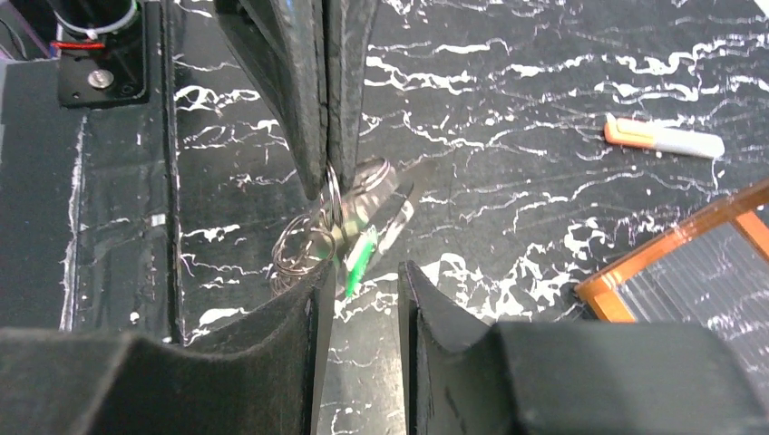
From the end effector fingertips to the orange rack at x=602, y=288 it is 22 cm.
